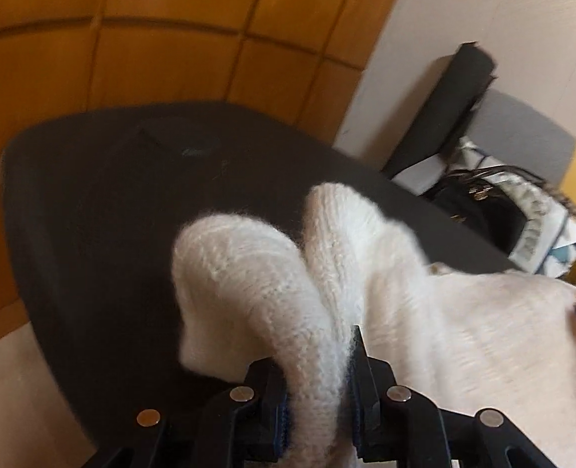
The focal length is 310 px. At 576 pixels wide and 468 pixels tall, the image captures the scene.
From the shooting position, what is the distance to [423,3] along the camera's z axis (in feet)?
3.106

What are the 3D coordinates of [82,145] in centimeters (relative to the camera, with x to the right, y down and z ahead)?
(-29.1, -12.7, 35.0)

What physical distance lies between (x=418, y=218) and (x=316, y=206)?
0.338 m

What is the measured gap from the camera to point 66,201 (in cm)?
25.6

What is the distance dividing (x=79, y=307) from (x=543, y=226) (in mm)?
980

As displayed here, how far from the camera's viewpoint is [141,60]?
49.4cm

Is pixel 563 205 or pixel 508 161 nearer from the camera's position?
pixel 563 205

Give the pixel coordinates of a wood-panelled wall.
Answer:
[125,5]

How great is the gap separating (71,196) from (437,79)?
4.222ft

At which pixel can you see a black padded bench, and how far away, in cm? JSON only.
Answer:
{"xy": [89, 213], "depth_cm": 25.3}

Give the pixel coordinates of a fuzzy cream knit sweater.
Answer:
[469,327]

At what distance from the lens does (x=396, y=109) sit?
1.199 meters

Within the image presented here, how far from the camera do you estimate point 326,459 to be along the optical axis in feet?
0.246

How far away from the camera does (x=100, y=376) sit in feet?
0.476

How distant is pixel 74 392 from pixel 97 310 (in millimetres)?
62

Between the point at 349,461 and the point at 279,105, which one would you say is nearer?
the point at 349,461

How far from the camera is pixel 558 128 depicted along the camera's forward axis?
2.247 ft

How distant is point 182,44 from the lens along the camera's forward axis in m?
0.540

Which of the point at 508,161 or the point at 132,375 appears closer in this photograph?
the point at 132,375

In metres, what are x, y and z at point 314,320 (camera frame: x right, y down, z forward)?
(0.008, 0.027, 0.095)
